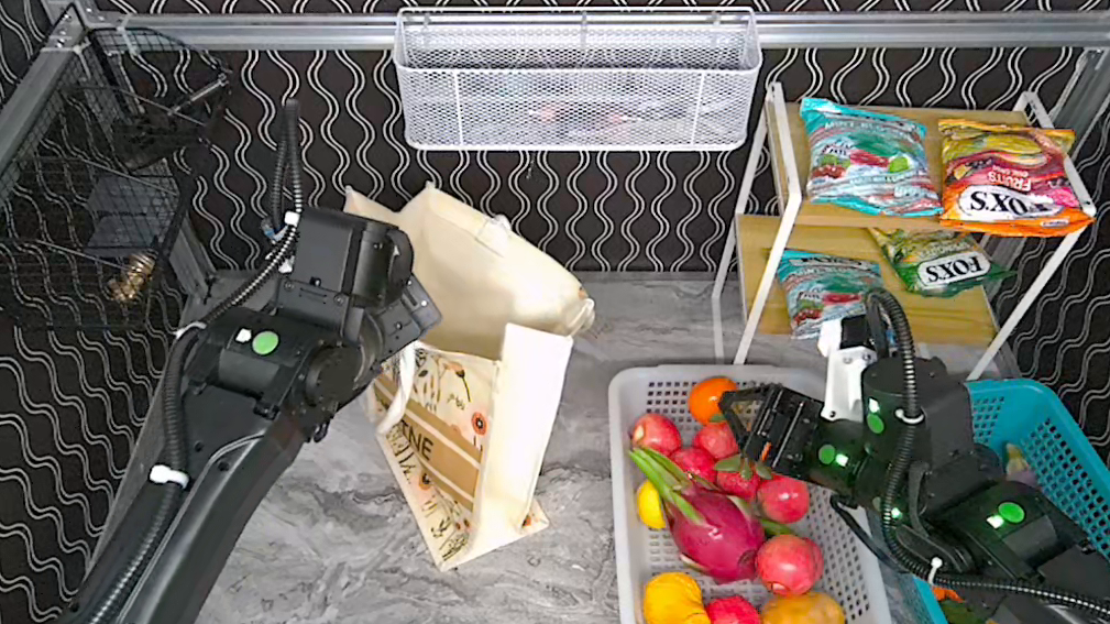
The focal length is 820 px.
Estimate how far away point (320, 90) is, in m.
1.039
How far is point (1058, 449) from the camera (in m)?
0.947
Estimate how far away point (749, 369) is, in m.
0.994
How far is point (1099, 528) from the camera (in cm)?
89.7
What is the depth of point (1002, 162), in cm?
81.0
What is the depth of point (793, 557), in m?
0.838
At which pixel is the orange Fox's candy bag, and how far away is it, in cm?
(999, 178), 80.1 cm
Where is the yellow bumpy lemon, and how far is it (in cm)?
(673, 606), 84.4 cm
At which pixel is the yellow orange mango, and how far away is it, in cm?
(813, 615), 84.3 cm
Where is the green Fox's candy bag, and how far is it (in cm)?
(932, 264), 97.8 cm
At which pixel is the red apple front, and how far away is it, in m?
(728, 619), 0.833 m
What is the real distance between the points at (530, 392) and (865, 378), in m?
0.350
